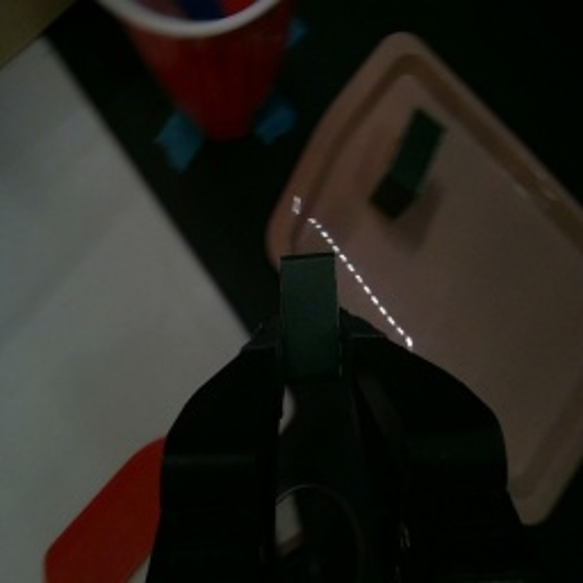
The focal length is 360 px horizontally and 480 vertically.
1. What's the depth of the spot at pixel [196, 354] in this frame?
roughly 22.7 cm
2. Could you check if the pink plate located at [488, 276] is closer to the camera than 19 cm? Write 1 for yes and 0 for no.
0
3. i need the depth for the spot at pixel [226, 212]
roughly 24.1 cm
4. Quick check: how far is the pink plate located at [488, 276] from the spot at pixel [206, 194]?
roughly 20.1 cm
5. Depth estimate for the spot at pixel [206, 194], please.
roughly 24.2 cm
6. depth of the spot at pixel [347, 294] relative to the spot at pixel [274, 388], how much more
roughly 13.7 cm
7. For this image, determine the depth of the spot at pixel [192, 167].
roughly 24.3 cm
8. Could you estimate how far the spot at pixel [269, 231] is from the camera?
roughly 23.7 cm
